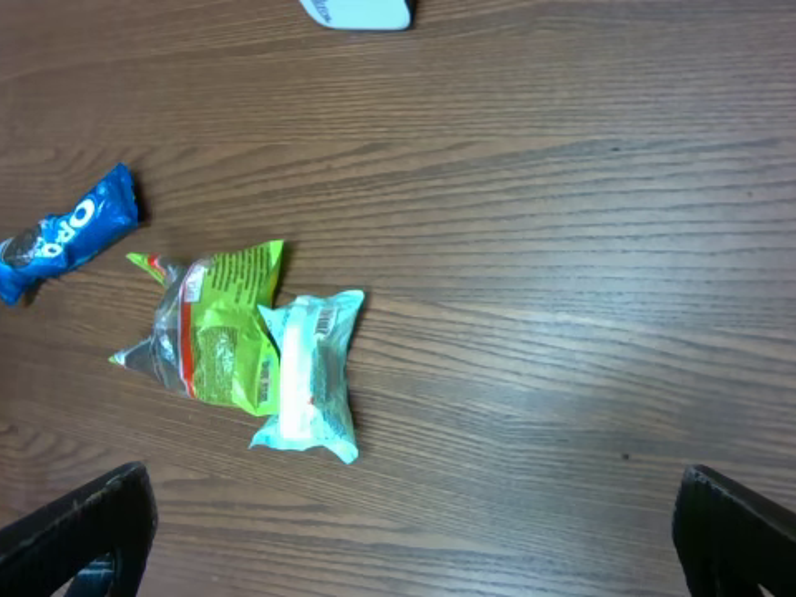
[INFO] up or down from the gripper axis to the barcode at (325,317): down
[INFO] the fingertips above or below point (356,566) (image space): above
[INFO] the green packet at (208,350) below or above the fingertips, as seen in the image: above
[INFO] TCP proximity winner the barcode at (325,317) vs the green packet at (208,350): the barcode
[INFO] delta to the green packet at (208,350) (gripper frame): left: 15.9 cm / down: 14.0 cm / forward: 28.8 cm
